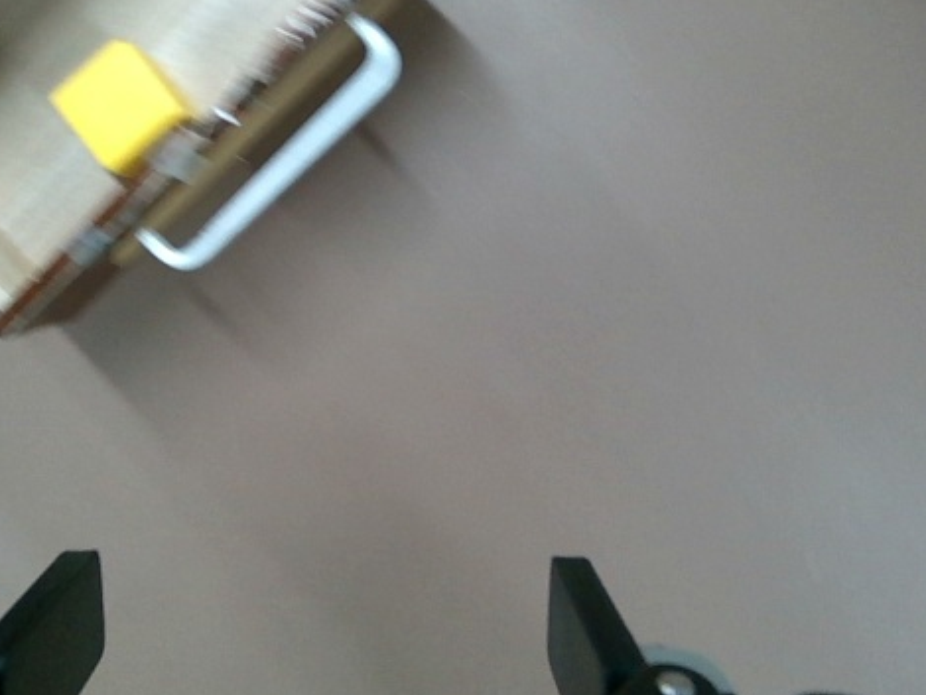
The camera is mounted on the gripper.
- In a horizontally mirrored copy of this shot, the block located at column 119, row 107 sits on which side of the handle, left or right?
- right
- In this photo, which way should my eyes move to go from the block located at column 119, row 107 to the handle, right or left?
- right
